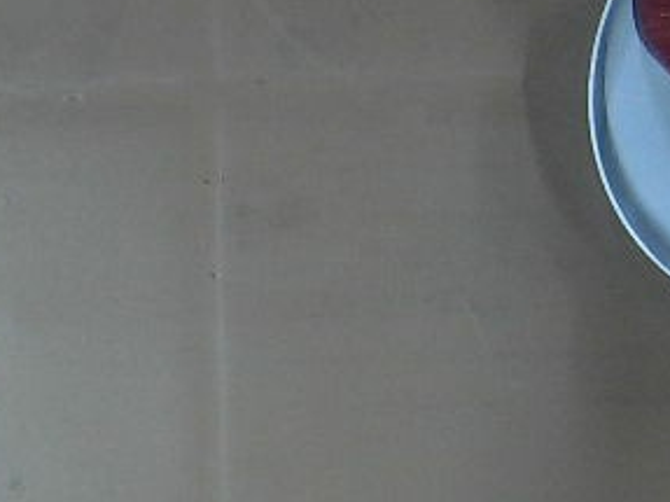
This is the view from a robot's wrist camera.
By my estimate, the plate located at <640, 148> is 444 mm from the camera.
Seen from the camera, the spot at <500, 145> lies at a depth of 445 mm.
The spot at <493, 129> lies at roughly 444 mm from the camera.
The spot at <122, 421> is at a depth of 437 mm.
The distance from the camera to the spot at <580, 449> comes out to 466 mm.
